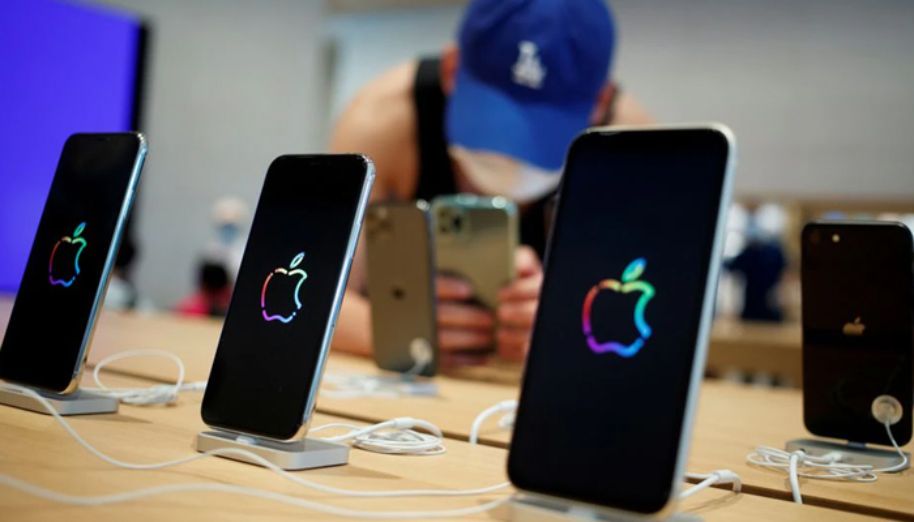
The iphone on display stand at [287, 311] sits 0.703 m from the camera.
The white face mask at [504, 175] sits 1.445 m from the camera.
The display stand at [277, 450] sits 0.670 m from the camera.
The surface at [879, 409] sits 0.837 m from the camera.
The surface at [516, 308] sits 1.227 m from the camera.
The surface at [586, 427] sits 0.597 m from the camera.
